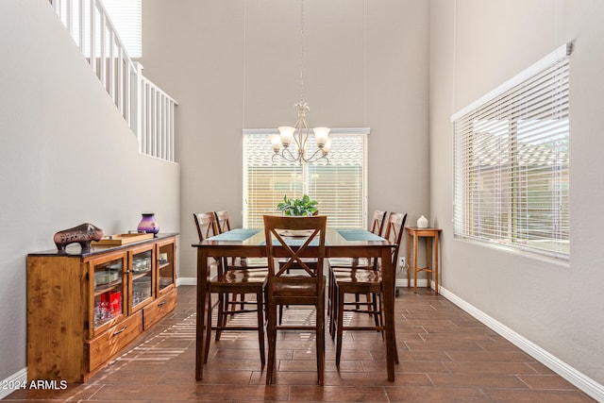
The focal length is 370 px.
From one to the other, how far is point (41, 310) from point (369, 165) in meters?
3.81

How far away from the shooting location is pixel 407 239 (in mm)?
4730

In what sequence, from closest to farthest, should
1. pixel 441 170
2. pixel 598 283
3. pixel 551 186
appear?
pixel 598 283, pixel 551 186, pixel 441 170

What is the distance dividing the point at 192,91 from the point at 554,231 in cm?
433

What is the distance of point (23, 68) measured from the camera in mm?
2186

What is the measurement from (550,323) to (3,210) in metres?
3.44

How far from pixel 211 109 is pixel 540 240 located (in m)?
4.00

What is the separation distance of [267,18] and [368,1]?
4.46 ft

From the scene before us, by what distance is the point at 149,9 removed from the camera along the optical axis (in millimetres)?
4883

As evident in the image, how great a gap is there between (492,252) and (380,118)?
7.64 feet

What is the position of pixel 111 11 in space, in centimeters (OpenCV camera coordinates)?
(-263, -262, 505)

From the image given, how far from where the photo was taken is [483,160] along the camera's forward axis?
3486 millimetres

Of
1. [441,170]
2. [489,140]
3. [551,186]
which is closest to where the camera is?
[551,186]

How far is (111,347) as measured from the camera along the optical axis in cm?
252

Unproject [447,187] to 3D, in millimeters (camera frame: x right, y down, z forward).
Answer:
(1691, -164, 4238)

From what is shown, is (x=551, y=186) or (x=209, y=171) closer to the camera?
(x=551, y=186)

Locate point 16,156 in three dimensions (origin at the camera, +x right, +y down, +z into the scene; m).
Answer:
(-1.68, -0.27, 2.14)

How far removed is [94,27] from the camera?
307cm

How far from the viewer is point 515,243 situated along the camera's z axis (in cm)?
296

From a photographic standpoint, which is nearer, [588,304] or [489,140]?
[588,304]

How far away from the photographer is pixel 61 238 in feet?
7.25

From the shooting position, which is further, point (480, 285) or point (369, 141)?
point (369, 141)

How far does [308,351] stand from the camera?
2701 mm
